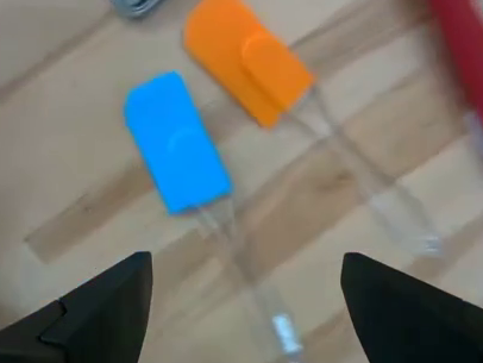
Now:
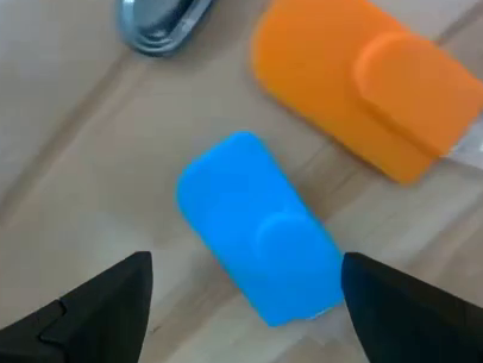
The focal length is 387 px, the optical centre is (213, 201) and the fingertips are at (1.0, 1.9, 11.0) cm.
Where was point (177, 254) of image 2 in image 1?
[116, 153]
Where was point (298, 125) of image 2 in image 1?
[207, 77]
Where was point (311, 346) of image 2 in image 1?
[197, 238]
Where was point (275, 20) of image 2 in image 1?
[201, 11]
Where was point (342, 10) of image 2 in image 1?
[237, 15]
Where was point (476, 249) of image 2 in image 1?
[305, 182]
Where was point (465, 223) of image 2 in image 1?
[300, 162]
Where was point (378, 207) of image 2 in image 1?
[250, 141]
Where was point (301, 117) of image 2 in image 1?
[210, 72]
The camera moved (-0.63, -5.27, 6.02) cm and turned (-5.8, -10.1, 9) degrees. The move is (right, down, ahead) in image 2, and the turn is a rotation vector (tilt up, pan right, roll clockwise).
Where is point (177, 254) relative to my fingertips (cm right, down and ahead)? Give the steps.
In image 1: (116, 153)
Lens distortion: small
Corrected for the turn = (116, 153) rotated by (5.8, 10.1, -9) degrees = (176, 125)
Shift in y = 125 − 254 = -129 px
Pixels from centre = 125 − 201 = -76 px
Depth = (focal length × move down − pixels from centre × move ahead) ÷ shift = (387 × (-5.27) − (-76) × 6.02) ÷ (-129) = (-2039.49 − (-457.52)) ÷ (-129) = -1581.97 ÷ (-129) = 12.3 cm
Right of the camera = (x − centre x) × depth ÷ focal length = (177 − 213) × 12.3 ÷ 387 = -1.1 cm
Down from the camera = (y − centre y) × depth ÷ focal length = (254 − 201) × 12.3 ÷ 387 = 1.7 cm
From the fingertips = (right, down, depth) − fingertips = (-1.1, 1.7, 12.3) − (1.0, 1.9, 11.0) = (-2.1, -0.2, 1.3) cm
Is that point where the fingertips would close? maybe
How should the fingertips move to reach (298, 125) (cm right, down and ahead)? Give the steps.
In image 1: (207, 77)
Lens distortion: small
Corrected for the turn = (207, 77) rotated by (5.8, 10.1, -9) degrees = (253, 28)
Shift in y = 28 − 125 = -97 px
Pixels from centre = 28 − 201 = -173 px
Depth = (focal length × move down − pixels from centre × move ahead) ÷ shift = (387 × (-5.27) − (-173) × 6.02) ÷ (-97) = (-2039.49 − (-1041.46)) ÷ (-97) = -998.03 ÷ (-97) = 10.3 cm
Right of the camera = (x − centre x) × depth ÷ focal length = (298 − 213) × 10.3 ÷ 387 = 2.3 cm
Down from the camera = (y − centre y) × depth ÷ focal length = (125 − 201) × 10.3 ÷ 387 = -2.0 cm
From the fingertips = (right, down, depth) − fingertips = (2.3, -2.0, 10.3) − (1.0, 1.9, 11.0) = (1.3, -3.9, -0.7) cm
Is that point where the fingertips would close? no
